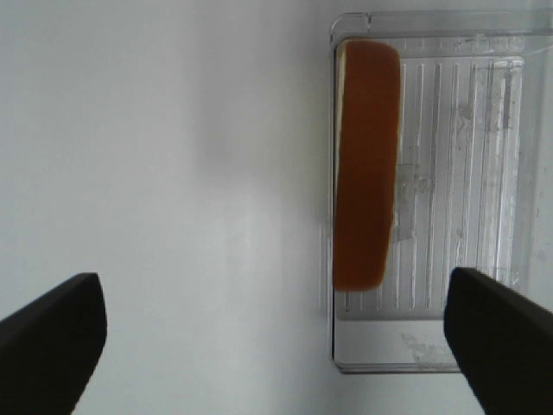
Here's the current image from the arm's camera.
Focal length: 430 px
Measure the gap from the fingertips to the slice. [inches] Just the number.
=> 4.9
